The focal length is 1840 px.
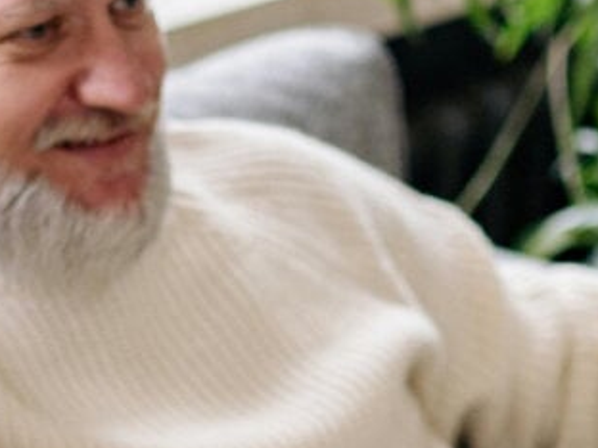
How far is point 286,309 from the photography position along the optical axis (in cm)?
147

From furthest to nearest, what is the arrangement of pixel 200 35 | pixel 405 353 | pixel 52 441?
pixel 200 35, pixel 405 353, pixel 52 441

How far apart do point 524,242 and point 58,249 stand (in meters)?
1.36

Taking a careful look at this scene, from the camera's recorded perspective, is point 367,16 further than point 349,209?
Yes

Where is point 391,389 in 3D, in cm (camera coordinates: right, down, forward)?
(7, 13, 148)

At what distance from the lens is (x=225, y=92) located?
173 cm

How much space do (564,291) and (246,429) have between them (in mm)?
431

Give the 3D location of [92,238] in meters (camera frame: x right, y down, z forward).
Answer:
(-0.15, 0.01, 1.31)

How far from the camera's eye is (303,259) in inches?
59.8

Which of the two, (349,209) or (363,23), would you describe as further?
(363,23)

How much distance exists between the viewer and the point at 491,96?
2.58m

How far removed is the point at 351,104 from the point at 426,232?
0.79ft

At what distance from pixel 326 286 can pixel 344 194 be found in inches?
4.0

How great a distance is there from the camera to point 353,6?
7.45ft

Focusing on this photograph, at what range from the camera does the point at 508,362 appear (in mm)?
1633

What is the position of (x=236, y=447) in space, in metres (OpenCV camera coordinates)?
(-0.05, 0.16, 1.36)

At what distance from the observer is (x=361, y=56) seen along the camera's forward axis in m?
1.87

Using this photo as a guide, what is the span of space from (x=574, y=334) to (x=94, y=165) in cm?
54

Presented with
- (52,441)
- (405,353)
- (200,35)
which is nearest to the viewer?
(52,441)

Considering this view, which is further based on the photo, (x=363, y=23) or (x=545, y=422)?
(x=363, y=23)

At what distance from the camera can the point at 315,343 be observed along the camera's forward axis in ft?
4.83

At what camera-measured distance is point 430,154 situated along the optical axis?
252 cm

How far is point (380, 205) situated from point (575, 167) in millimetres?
774
